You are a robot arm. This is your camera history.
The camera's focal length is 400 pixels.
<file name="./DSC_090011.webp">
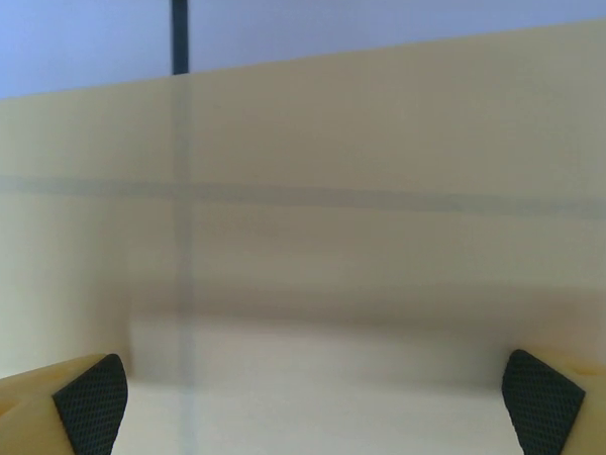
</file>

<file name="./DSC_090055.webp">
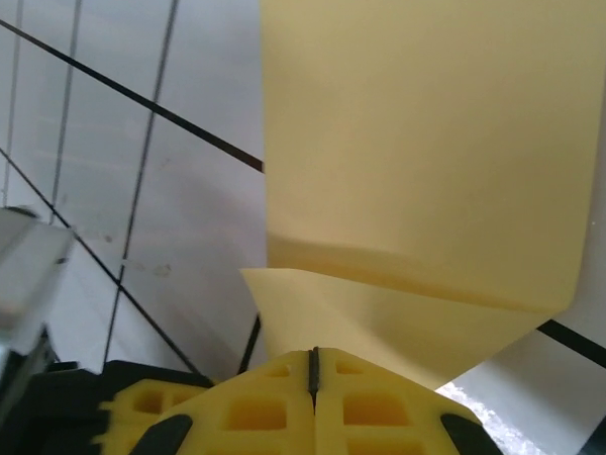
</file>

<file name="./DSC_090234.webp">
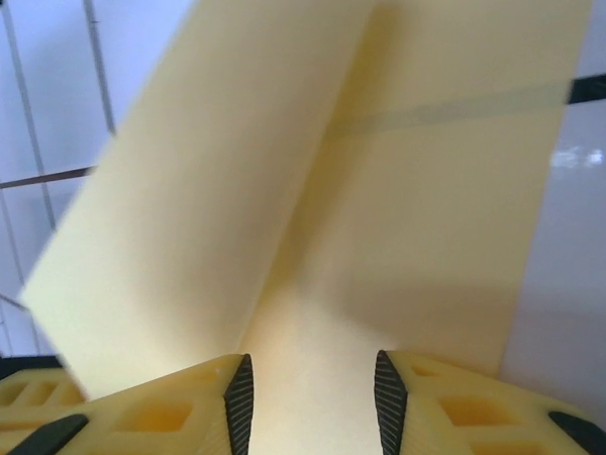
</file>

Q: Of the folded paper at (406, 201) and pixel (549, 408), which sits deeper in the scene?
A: folded paper at (406, 201)
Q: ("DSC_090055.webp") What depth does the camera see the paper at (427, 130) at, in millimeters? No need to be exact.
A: 107
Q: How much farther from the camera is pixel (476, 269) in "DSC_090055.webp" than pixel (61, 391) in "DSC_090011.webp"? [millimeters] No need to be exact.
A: 29
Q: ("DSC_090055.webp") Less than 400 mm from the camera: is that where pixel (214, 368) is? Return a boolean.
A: true
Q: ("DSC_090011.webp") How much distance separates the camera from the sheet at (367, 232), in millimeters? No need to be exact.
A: 90
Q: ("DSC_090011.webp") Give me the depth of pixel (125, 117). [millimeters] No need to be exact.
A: 90
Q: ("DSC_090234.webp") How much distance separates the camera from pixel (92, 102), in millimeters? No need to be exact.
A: 175
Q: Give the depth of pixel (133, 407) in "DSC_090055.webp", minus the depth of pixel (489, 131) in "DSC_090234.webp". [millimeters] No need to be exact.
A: 55
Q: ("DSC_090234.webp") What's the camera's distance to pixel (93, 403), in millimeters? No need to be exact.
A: 68
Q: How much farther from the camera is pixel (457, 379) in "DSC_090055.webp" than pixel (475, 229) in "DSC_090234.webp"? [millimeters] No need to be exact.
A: 27
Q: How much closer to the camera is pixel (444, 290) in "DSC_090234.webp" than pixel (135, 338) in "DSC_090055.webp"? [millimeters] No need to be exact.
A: 128
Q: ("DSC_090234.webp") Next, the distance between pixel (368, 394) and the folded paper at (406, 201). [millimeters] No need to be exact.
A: 54
